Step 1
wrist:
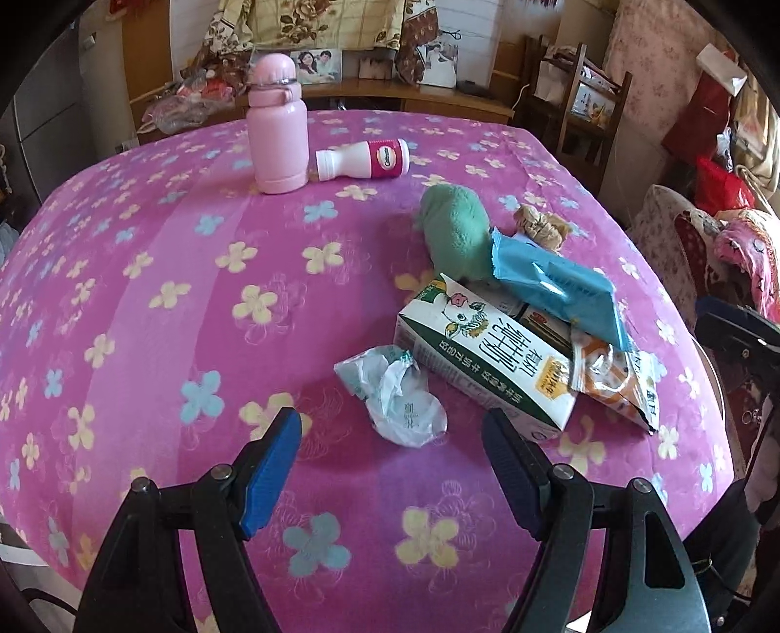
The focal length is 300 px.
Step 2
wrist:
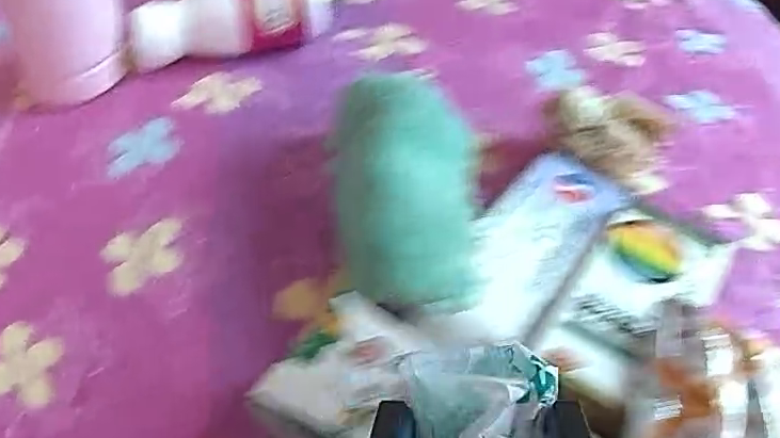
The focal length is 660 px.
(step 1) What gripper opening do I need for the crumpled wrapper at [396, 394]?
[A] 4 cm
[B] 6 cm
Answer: [B]
